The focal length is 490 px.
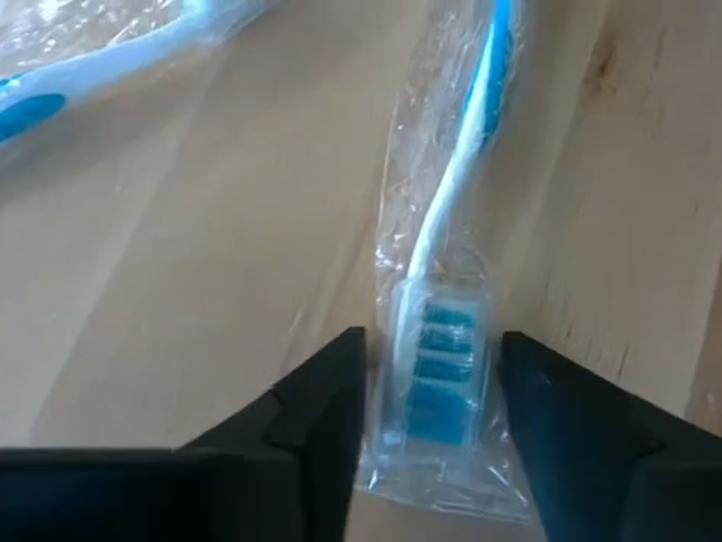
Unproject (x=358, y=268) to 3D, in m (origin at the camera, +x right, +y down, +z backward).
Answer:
(0.000, 0.000, -0.117)

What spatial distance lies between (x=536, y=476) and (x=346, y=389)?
38 mm

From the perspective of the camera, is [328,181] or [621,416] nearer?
[621,416]

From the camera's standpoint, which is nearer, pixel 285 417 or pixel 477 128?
pixel 285 417

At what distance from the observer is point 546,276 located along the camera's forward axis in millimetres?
113

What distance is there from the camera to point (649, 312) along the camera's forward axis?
110 mm

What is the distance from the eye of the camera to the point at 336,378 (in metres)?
0.080

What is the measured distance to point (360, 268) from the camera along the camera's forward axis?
0.117 m

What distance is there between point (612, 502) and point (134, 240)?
0.376ft

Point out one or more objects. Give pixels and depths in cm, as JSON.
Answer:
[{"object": "bench", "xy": [208, 301], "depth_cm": 11.8}]

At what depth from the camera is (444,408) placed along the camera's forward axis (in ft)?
0.331

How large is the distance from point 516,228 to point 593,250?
0.75 inches

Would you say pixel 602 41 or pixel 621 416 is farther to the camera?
pixel 602 41

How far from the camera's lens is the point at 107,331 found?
0.118 m

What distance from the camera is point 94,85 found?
0.128 meters

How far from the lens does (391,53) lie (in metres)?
0.130

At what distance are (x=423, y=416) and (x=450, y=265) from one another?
3.5 centimetres

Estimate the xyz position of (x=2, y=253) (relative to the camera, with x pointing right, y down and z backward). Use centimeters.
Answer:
(-8.8, -0.4, -12.5)
